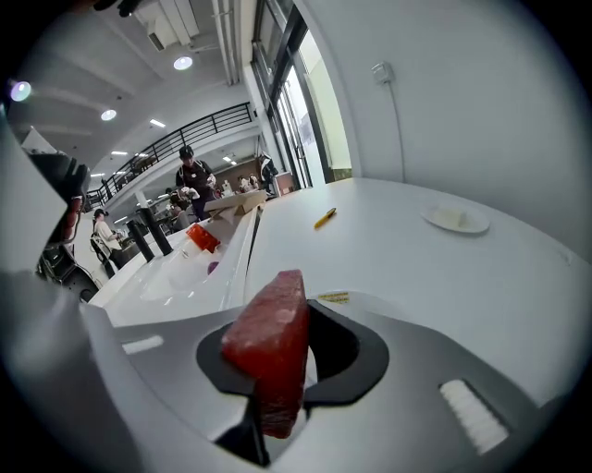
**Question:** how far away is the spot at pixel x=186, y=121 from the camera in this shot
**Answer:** 300.6 cm from the camera.

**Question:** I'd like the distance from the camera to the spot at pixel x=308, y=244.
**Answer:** Approximately 27.8 cm.

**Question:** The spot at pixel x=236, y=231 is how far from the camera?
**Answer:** 40.4 cm, roughly.

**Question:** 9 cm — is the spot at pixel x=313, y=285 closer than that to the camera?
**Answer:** No.

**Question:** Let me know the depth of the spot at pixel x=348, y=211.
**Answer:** I'd estimate 37.1 cm.

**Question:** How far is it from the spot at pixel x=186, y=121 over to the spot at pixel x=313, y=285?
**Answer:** About 581.2 cm apart.

